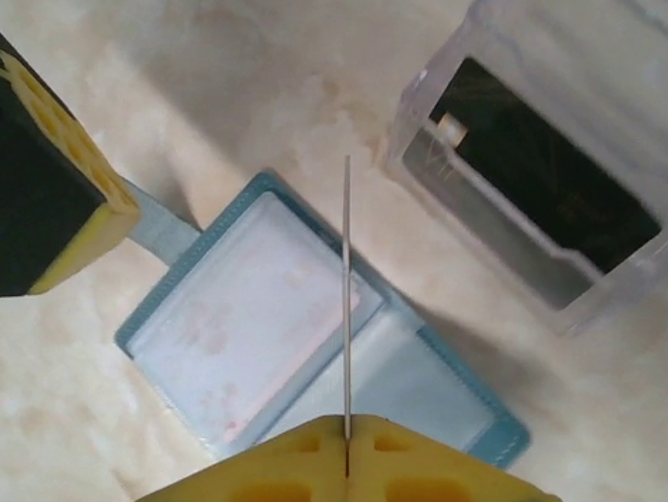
Pixel (90, 68) appears at a camera distance of 11.0 in.
Pixel (358, 36) is at a depth of 9.7 in.
The real-world distance between pixel (589, 175) and pixel (358, 36) is approximately 4.9 in.
The straight-line distance between pixel (589, 392) and pixel (177, 413) is 6.5 in.
From the look of it, pixel (589, 392) is 8.3 in from the camera.
The distance between the lens and pixel (589, 175) is 6.8 in.
Between pixel (309, 409) and pixel (623, 240), the one that comes first in depth is pixel (623, 240).
